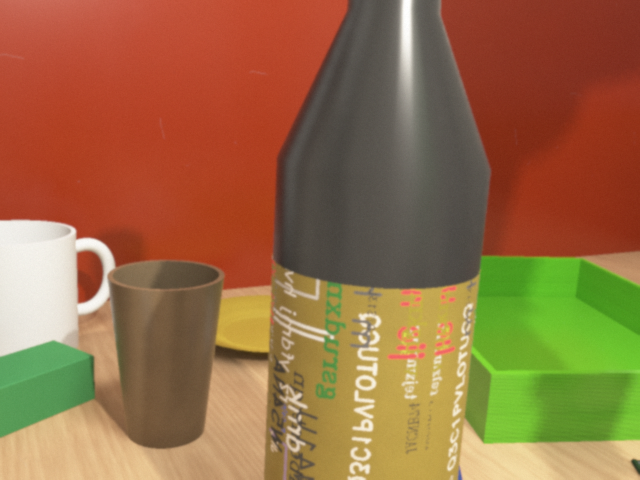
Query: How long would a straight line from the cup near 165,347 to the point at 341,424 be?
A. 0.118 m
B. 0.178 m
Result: B
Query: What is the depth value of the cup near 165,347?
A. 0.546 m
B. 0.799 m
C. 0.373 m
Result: C
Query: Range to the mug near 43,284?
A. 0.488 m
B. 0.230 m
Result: A
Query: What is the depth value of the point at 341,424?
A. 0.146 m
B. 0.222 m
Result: B
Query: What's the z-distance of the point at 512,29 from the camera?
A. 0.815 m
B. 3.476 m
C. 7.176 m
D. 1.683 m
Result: A
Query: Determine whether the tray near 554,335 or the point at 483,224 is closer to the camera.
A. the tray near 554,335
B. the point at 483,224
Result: B
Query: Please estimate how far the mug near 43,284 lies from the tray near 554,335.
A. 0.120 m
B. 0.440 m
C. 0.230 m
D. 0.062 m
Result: B
